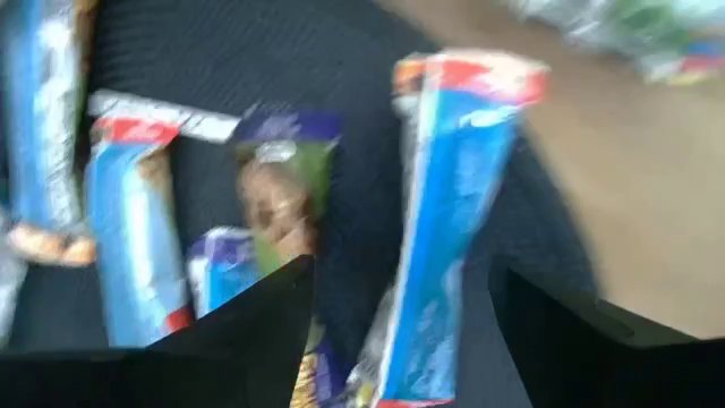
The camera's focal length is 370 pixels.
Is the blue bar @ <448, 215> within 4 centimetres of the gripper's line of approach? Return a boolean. true
